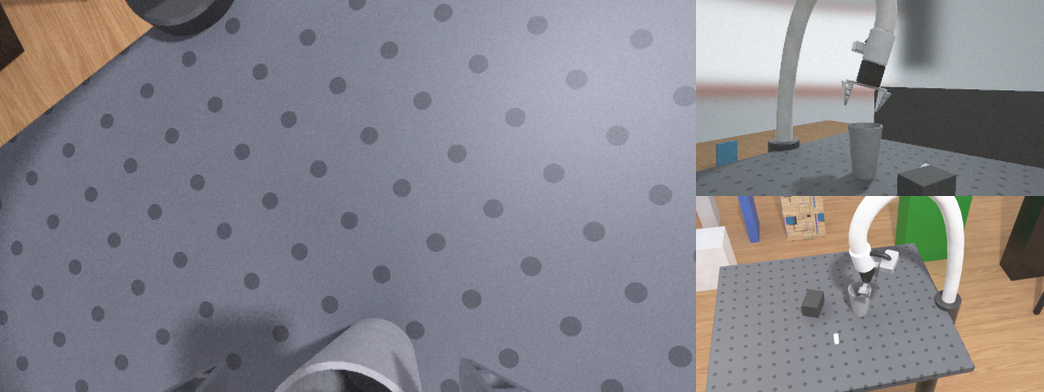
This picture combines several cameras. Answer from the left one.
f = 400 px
Between the cup @ (x=364, y=354) and the spot at pixel (x=310, y=246), what's the distance?
11.1 cm

Say the depth of the spot at pixel (x=167, y=334).
29.6 cm

which one closer to camera, the spot at pixel (x=310, y=246) or the cup @ (x=364, y=354)?
The cup @ (x=364, y=354)

Determine the distance from the spot at pixel (x=355, y=248) to the spot at pixel (x=309, y=187).
5.3 cm

how far is the spot at pixel (x=111, y=254) from the spot at pixel (x=167, y=334) in real life
7.6 cm

Between the spot at pixel (x=550, y=30) and the spot at pixel (x=344, y=61), how far is it?
13.1 cm

How far back from the lens is the spot at pixel (x=344, y=61)?
27.4 cm

